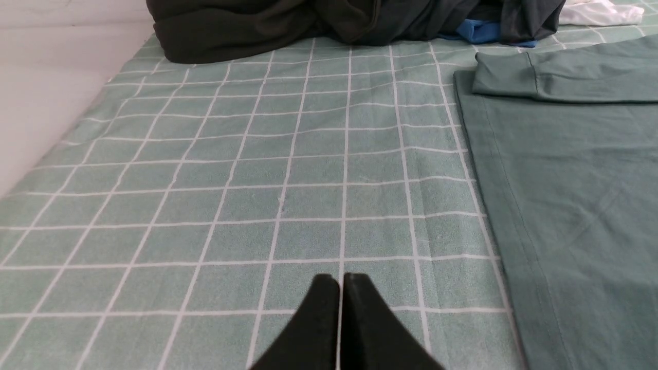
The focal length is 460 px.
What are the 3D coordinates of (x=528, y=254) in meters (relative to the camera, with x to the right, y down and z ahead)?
(0.122, 0.039, 0.289)

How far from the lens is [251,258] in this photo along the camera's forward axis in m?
0.31

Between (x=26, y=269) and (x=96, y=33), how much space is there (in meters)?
0.52

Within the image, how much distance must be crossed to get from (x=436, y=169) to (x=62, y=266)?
276mm

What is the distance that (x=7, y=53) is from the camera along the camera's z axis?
2.209ft

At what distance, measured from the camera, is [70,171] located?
40.2cm

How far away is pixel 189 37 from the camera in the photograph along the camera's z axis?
0.56 metres

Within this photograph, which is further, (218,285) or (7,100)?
(7,100)

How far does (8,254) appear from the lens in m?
0.33

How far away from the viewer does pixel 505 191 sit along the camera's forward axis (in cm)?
33.7

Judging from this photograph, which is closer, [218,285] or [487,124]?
[218,285]

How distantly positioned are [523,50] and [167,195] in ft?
1.36

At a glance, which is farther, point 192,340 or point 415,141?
point 415,141

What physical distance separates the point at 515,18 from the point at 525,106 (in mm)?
160

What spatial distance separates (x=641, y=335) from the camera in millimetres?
241

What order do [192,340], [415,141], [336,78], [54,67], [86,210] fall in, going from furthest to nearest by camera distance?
[54,67], [336,78], [415,141], [86,210], [192,340]

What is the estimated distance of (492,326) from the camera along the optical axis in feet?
0.83

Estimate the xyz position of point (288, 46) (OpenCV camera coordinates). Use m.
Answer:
(-0.054, -0.182, 0.586)

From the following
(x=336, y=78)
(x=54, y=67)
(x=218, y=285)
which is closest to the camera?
(x=218, y=285)

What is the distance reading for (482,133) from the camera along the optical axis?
398 millimetres

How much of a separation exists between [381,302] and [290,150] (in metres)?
0.31

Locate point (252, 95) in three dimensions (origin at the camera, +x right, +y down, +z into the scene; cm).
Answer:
(-8.3, -10.0, 48.8)

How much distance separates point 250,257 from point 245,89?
0.819ft
